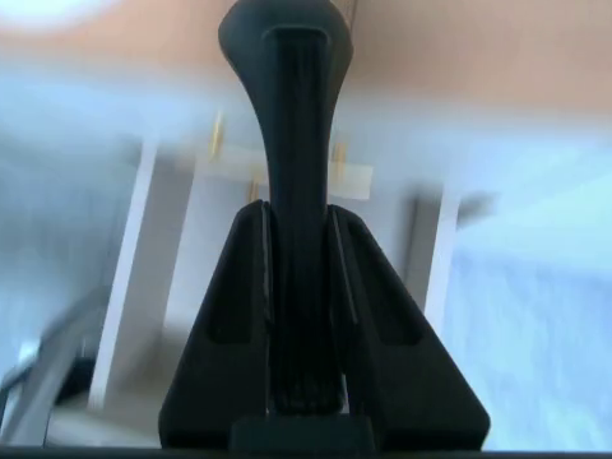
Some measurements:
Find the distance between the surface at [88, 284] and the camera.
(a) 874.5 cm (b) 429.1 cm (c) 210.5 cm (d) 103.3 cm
d
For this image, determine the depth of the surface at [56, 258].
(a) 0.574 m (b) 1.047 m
b
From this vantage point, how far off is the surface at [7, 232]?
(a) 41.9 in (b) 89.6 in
a
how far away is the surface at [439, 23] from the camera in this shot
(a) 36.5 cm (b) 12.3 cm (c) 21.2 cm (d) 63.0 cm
c
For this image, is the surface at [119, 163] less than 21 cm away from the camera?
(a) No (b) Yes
a
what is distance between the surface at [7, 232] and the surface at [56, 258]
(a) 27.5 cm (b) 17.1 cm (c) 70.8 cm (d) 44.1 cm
b
